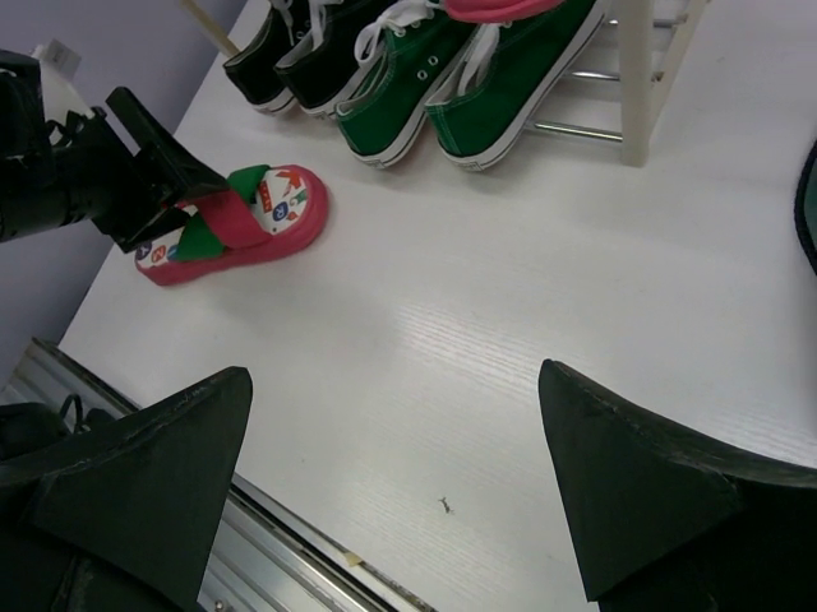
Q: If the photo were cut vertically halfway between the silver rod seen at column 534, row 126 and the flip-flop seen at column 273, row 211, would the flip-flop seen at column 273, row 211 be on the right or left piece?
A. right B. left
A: B. left
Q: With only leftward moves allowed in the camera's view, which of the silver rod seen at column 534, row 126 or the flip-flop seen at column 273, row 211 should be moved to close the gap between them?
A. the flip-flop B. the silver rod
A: B. the silver rod
